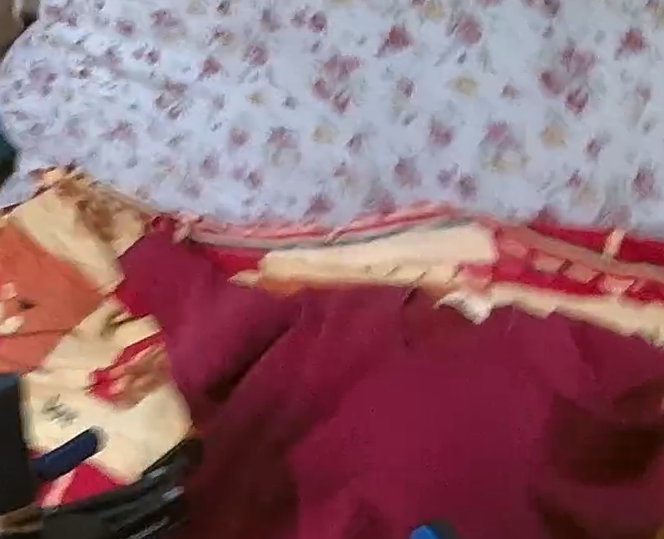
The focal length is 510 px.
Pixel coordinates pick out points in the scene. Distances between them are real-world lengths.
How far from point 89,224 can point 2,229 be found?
0.152m

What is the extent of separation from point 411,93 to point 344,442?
1.167 ft

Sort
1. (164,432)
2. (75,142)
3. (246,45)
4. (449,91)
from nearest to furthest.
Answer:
1. (164,432)
2. (449,91)
3. (246,45)
4. (75,142)

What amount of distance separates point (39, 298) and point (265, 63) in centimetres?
41.5

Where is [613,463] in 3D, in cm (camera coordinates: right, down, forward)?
(19.2, 10.9, 28.0)

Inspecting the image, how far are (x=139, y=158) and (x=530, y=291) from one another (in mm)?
541

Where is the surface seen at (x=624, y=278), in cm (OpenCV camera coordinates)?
(28.7, -0.7, 43.9)

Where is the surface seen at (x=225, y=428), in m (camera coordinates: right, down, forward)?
(-0.085, 0.129, 0.393)

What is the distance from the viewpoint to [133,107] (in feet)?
2.240

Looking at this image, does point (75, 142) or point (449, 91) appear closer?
point (449, 91)

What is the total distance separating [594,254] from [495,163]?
13.0 cm

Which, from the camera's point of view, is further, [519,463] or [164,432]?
[164,432]

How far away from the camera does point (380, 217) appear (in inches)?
22.32

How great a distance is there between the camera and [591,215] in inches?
18.32

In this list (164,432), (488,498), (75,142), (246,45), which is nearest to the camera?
(488,498)

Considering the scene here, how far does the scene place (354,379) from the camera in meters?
0.410

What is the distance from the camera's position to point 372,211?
0.571m

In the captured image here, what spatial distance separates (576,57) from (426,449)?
39.5 cm

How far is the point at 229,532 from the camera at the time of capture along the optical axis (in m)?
0.326

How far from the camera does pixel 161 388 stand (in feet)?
1.563

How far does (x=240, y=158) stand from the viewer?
24.58 inches

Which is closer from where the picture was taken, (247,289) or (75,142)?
(247,289)

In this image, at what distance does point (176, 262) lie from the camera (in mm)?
620
